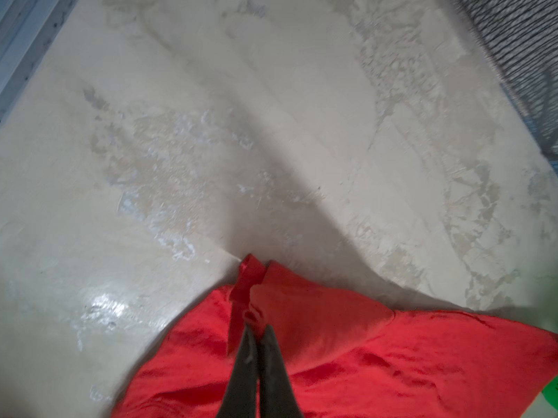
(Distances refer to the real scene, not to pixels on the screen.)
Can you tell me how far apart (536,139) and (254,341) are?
0.458 meters

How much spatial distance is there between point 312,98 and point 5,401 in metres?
0.350

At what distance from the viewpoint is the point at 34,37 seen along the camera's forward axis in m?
0.141

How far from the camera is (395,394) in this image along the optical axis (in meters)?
0.308

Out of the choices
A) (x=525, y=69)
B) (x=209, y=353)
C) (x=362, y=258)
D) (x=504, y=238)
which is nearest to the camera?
(x=209, y=353)

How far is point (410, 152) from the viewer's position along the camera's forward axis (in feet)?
0.887

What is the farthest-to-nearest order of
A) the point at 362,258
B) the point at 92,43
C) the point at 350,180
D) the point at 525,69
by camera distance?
the point at 525,69 > the point at 362,258 > the point at 350,180 > the point at 92,43

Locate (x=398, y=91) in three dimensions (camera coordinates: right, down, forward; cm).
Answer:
(12.2, -11.3, 25.0)

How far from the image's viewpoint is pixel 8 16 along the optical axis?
13.6 centimetres

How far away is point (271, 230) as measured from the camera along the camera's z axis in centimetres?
22.8

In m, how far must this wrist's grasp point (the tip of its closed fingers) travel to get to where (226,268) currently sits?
0.130

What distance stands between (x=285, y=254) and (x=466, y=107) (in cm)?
26.5

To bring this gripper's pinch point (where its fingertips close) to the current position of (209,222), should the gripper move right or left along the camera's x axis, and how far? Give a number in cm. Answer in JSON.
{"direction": "left", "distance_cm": 5.4}

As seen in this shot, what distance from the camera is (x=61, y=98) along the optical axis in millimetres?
151

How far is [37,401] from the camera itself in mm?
182

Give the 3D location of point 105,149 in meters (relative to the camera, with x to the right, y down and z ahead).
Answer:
(-0.132, -0.042, 0.166)

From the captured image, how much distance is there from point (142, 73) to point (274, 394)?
202 mm

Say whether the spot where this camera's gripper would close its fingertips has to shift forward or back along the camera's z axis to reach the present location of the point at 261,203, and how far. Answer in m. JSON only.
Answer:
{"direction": "forward", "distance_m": 0.124}

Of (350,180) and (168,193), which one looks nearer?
(168,193)

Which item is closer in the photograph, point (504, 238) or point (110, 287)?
point (110, 287)

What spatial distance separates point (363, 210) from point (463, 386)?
0.925 feet

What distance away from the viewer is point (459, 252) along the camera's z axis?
0.333 m

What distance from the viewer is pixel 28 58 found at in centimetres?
14.1

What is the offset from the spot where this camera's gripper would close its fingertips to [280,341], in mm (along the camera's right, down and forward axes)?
(9, 20, 36)

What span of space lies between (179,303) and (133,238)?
7.0 cm

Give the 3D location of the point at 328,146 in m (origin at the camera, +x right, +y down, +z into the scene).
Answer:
(0.047, -0.058, 0.233)

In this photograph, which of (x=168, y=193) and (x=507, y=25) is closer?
(x=168, y=193)
